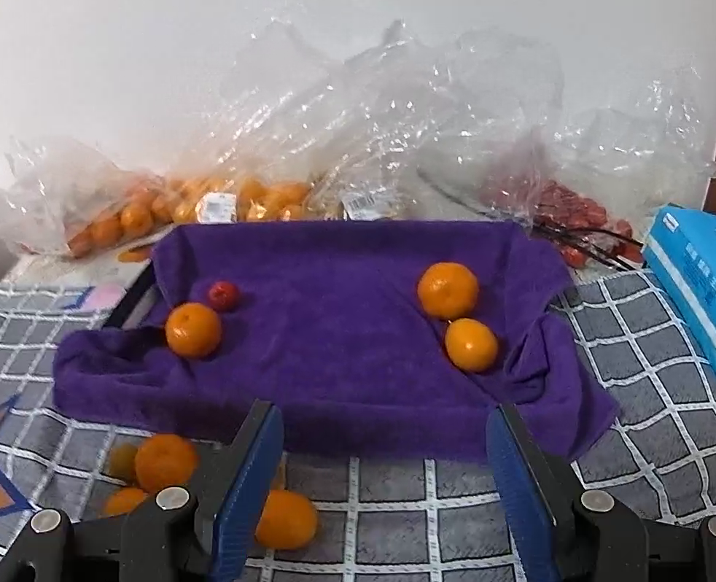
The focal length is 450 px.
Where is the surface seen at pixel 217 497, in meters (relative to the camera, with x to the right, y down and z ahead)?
(-0.027, 0.038, 0.075)

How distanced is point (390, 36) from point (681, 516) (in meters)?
0.495

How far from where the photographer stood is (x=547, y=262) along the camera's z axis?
0.326 meters

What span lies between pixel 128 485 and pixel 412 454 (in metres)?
0.173

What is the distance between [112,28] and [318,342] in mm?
470

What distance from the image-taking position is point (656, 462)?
0.670 ft

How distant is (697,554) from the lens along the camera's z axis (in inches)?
2.08

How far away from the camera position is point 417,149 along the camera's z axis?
0.372 metres

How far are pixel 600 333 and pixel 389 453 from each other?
0.185 meters

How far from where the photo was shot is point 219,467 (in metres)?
0.084

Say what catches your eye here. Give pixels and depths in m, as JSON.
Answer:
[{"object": "oranges", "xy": [192, 329], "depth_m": 0.299}, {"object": "purple towel", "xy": [348, 342], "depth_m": 0.316}, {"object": "woven grey checked blanket", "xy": [450, 539], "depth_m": 0.198}]

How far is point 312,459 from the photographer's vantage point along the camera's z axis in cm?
24.4

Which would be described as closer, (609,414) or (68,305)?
(609,414)

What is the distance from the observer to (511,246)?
0.358 meters

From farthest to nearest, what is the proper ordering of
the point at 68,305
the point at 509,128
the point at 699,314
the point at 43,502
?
the point at 68,305 > the point at 509,128 > the point at 699,314 > the point at 43,502

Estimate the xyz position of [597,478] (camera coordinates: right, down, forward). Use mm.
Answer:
(133, 105, 210)

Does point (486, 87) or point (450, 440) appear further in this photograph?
point (486, 87)

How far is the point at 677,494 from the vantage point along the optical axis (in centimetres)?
18.3
